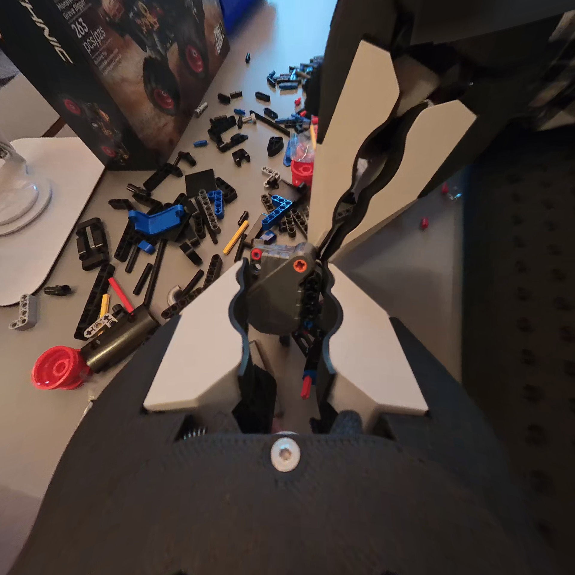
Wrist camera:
- Find the distance between the grey motor block at (277, 292) and the camera.
A: 49 millimeters
B: 78 millimeters
C: 124 millimeters
D: 197 millimeters
- C: 124 millimeters
- How far is the white mat at (56, 202) beyond the black beam at (311, 298) as seen from the camera?
A: 139 millimeters
B: 255 millimeters
- A: 139 millimeters
- At what distance from the camera does the grey table at (46, 420) appear?
A: 345 millimeters
B: 663 millimeters
C: 179 millimeters
- C: 179 millimeters
- How far off is the dark cylinder at (122, 339) from whoever took this picture?
A: 296 millimeters
B: 187 millimeters
C: 741 millimeters
D: 468 millimeters
- B: 187 millimeters
- What's the depth of the point at (400, 350) in this frame?
A: 77 millimeters
B: 315 millimeters
C: 156 millimeters
- A: 77 millimeters
- For my depth test, please say which of the point at (143, 142) and the point at (140, 358) is the farther object.
A: the point at (143, 142)
B: the point at (140, 358)
- A: the point at (143, 142)
- please estimate depth for the point at (442, 218)
A: 155 millimeters
B: 219 millimeters
- B: 219 millimeters
